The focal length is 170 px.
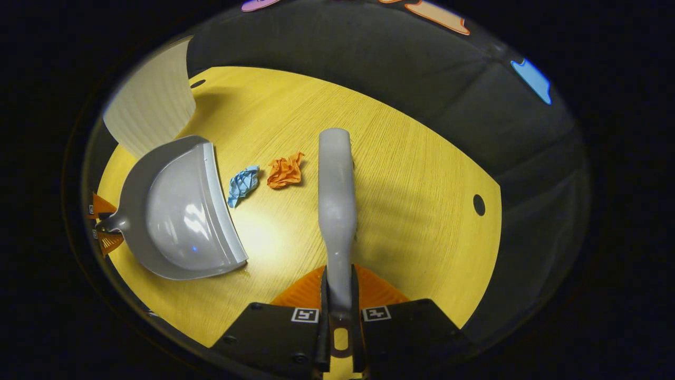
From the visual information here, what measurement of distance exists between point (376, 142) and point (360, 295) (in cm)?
28.5

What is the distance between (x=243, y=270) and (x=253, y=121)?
284 mm

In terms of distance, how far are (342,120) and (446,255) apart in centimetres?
34.7

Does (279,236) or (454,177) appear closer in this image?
(279,236)

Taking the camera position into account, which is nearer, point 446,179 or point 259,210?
point 259,210

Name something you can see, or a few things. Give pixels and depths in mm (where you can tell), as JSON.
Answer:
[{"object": "dustpan", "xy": [182, 208]}, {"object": "bin", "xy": [150, 111]}, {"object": "blue scrap", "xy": [242, 183], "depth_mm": 193}, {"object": "grey broom", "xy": [335, 196], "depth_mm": 121}]

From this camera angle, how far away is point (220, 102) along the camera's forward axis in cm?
26.6

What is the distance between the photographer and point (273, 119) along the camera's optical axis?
10.69 inches

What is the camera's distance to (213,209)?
19.1 centimetres

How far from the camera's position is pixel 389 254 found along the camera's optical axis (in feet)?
0.724

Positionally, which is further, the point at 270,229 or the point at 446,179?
the point at 446,179

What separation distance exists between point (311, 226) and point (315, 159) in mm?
116

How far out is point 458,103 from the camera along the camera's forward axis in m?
0.280

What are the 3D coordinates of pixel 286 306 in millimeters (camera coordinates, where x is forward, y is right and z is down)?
(65, -27, 65)

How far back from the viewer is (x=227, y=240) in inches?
7.14

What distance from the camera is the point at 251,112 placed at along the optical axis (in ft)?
0.882

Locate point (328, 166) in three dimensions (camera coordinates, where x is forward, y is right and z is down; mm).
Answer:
(131, -8, -25)

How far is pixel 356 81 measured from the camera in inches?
13.70
